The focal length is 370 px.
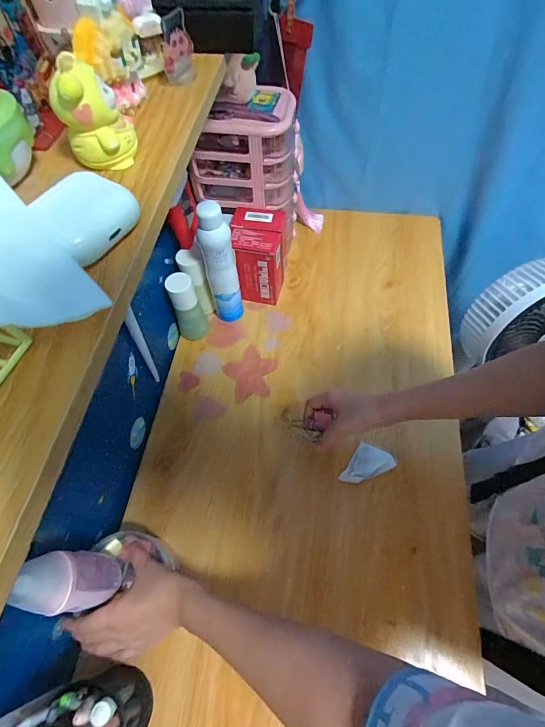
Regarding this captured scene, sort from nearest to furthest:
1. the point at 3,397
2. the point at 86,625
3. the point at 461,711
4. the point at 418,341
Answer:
the point at 3,397, the point at 461,711, the point at 86,625, the point at 418,341

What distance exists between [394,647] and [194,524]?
31.2cm

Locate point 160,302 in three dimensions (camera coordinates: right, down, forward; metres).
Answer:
(-0.209, -0.114, 0.691)

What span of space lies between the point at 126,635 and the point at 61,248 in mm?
436

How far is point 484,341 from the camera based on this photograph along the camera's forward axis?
0.67 m

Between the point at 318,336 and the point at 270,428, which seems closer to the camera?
the point at 270,428

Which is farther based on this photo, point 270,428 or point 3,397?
point 270,428

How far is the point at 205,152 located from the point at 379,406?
0.52 meters

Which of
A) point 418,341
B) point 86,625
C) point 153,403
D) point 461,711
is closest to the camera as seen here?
point 461,711

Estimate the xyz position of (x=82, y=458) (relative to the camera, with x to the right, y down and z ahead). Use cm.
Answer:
(-28.0, 14.0, 54.8)

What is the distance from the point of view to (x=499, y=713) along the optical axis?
8.29 inches

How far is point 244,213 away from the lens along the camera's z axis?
69.6 centimetres

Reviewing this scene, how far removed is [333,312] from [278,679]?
0.58 meters

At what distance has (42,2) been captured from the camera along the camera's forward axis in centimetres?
26.7

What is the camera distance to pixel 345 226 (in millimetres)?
881

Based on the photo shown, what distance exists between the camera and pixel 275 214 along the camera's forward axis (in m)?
0.70

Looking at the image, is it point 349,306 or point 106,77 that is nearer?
point 106,77

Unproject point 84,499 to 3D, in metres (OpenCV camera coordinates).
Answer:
(-0.266, 0.193, 0.527)

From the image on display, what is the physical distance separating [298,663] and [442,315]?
63.8cm

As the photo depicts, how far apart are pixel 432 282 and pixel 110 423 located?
2.233ft

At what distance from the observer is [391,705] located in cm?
23.8

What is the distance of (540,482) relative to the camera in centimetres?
42.4

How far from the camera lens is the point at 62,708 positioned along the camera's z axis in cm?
36.0
